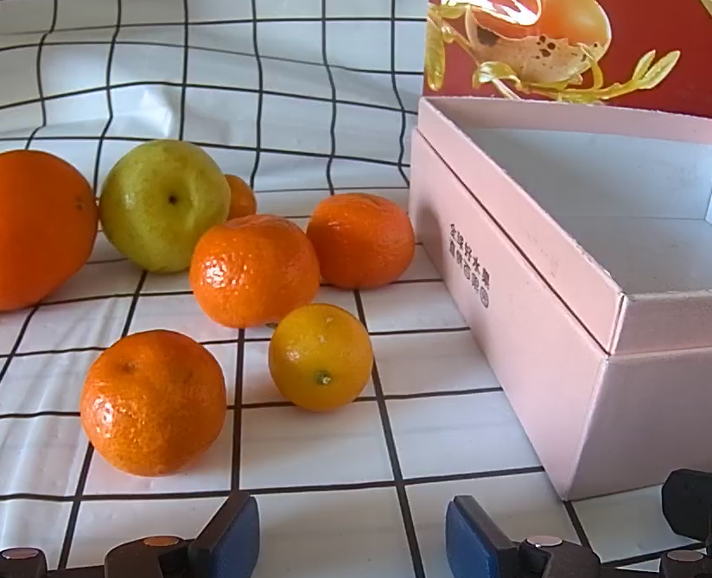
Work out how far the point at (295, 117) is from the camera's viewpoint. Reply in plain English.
In camera coordinates, the point at (295, 117) has a depth of 0.395 metres.

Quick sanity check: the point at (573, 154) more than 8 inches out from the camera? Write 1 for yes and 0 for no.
1

